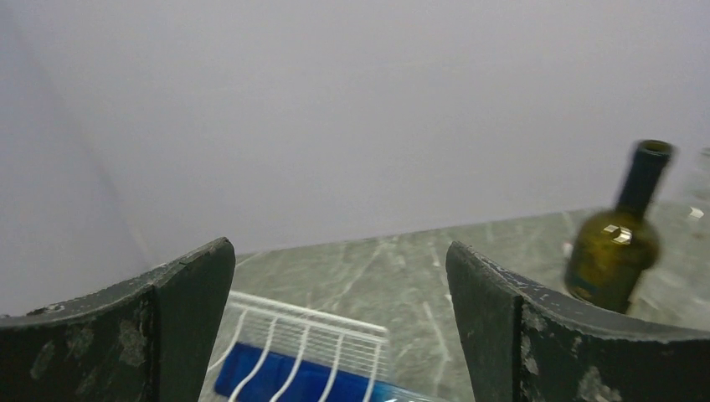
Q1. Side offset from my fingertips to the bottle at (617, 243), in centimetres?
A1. right: 26.0

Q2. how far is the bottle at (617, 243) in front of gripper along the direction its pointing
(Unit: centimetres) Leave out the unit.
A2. 11.1

